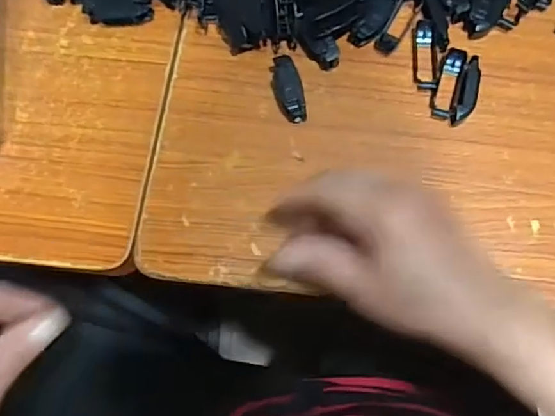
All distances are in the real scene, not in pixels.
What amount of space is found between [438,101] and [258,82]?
0.14 m

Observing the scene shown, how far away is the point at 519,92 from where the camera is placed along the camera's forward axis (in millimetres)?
371

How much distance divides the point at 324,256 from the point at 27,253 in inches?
8.39

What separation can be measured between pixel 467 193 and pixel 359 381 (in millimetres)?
193

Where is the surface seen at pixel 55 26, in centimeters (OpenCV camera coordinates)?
(-17.1, -14.2, 41.8)

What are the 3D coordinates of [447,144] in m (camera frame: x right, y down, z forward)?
(0.128, -0.048, 0.369)

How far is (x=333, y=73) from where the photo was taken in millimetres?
391

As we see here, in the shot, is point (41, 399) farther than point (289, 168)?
Yes

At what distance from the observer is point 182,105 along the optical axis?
389mm

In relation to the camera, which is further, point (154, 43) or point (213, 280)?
point (154, 43)

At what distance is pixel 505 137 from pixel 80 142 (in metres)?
0.31

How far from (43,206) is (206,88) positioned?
0.14 meters

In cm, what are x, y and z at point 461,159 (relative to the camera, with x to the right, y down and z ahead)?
(13.7, -3.6, 36.6)

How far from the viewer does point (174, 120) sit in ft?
1.27

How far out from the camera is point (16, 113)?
402mm

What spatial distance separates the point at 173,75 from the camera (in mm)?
397

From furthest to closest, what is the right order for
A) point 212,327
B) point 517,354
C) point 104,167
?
point 212,327 > point 104,167 > point 517,354

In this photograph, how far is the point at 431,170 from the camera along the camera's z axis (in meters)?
0.37

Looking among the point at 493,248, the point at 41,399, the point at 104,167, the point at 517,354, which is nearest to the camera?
the point at 517,354

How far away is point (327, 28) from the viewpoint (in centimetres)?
37.2

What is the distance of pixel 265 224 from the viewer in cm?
36.3

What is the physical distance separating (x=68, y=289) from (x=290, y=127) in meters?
0.26
